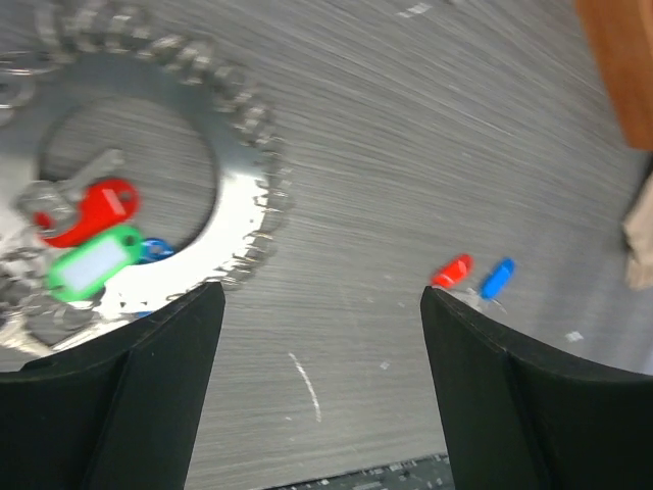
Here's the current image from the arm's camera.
Quick question: does the red-tagged key at (109, 203) need to move left to line up with the motionless gripper? Write 1 for yes and 0 for no.

0

keeping the gripper still, which horizontal direction in the frame should the green-tagged key at (78, 275) go to line up with it?

right

